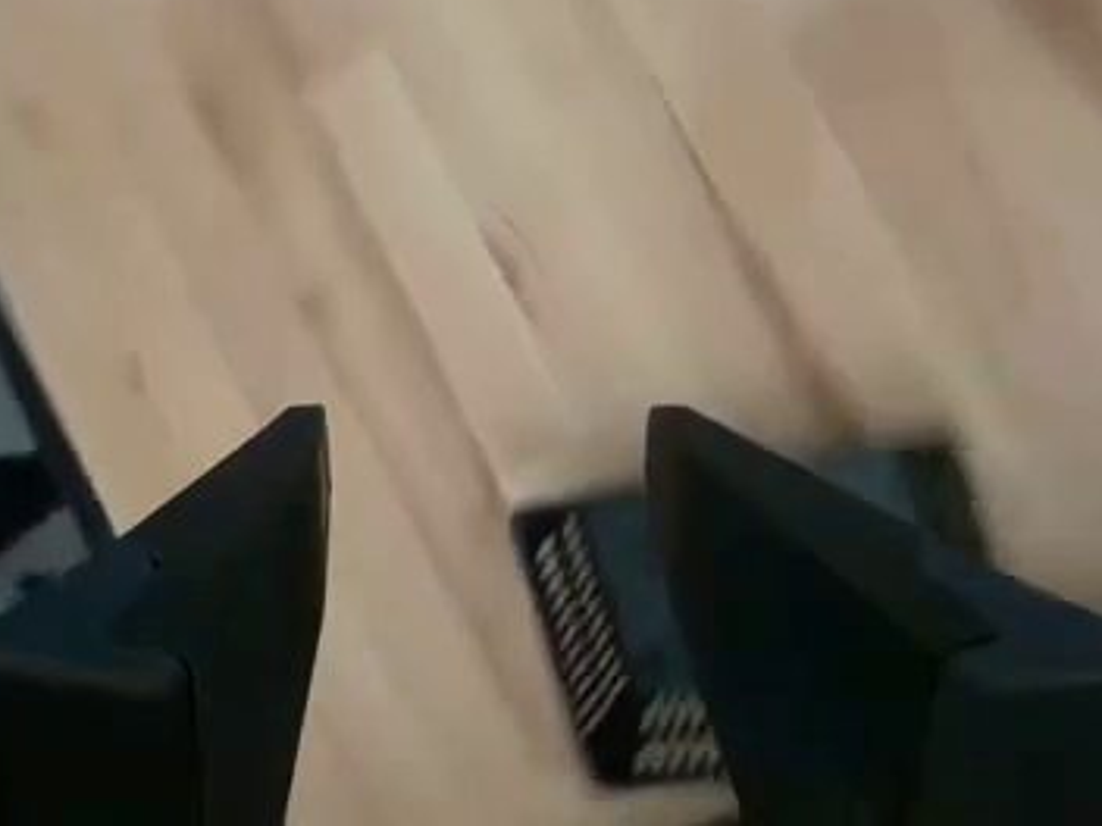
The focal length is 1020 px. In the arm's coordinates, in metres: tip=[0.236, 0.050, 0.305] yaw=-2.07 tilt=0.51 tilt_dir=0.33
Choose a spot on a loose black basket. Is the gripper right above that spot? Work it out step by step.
Loose black basket: at (618, 642)
Spot straight below the gripper: (742, 303)
Offset right in the picture ≈ -0.043 m
Offset up in the picture ≈ -0.133 m
Picture right, in the arm's axes = (cos(yaw), sin(yaw)) = (cos(-2.07), sin(-2.07)) = (-0.479, -0.878)
Picture up, in the arm's axes = (-sin(yaw), cos(yaw)) = (0.878, -0.479)
Move = offset right × picture right + offset up × picture up = -0.043 × (-0.479, -0.878) + (-0.133) × (0.878, -0.479) = (-0.096, 0.101) m
Target = tip + move = (0.236, 0.050) + (-0.096, 0.101) = (0.140, 0.151) m
Length of the move = √((-0.096)² + 0.101²) = 0.139 m
Lined up (within 0.02 m)? 0.139 ≥ 0.02, so no
